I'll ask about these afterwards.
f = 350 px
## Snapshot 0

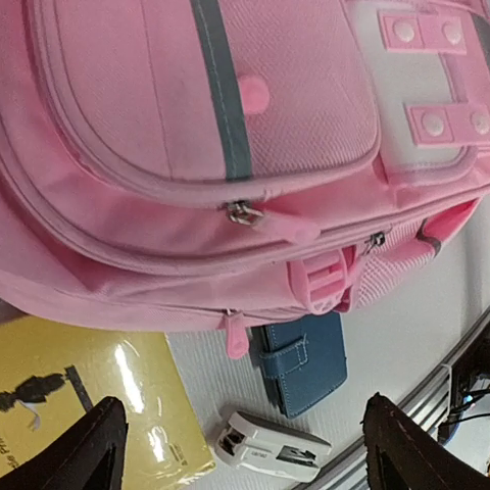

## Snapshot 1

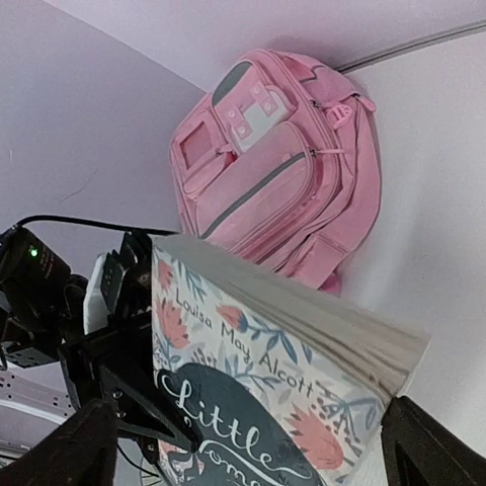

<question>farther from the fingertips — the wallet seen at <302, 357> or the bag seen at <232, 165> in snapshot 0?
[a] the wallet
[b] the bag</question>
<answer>a</answer>
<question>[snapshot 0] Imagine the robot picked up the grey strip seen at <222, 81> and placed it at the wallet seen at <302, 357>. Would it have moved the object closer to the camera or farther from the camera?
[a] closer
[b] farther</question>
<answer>b</answer>
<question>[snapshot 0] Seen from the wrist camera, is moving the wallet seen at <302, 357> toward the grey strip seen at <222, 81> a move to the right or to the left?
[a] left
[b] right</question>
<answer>a</answer>
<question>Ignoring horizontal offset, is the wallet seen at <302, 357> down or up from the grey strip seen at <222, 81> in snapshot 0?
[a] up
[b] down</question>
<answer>b</answer>
